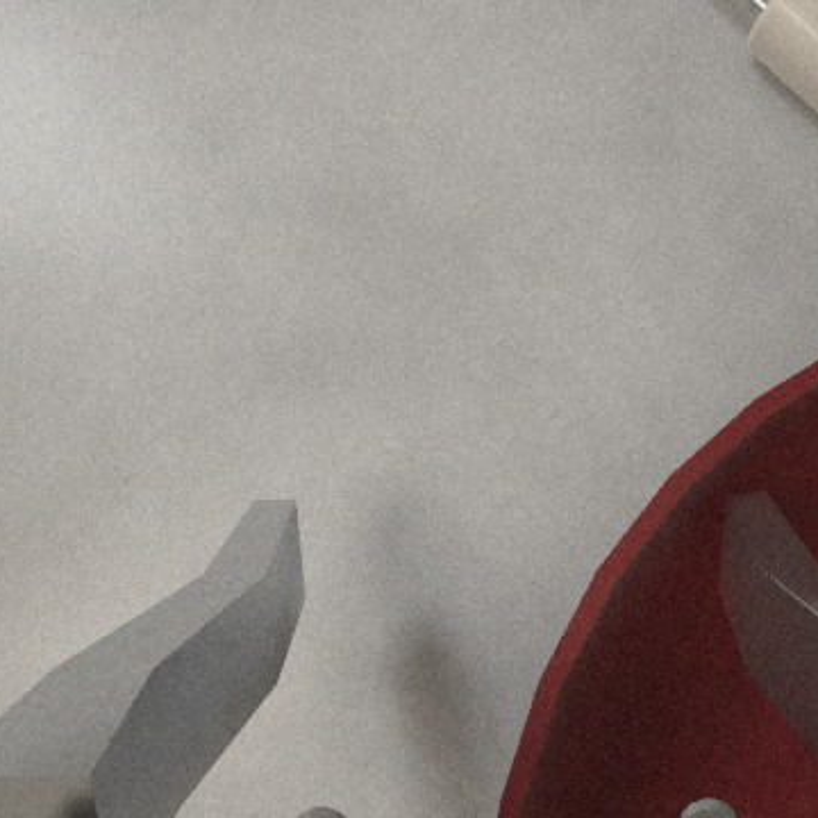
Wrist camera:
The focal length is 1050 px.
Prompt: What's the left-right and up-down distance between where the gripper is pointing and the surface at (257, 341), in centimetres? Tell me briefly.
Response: About 4.7 cm to the left and 1.6 cm up.

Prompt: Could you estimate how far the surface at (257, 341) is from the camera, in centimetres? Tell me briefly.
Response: Maybe 19.7 cm.

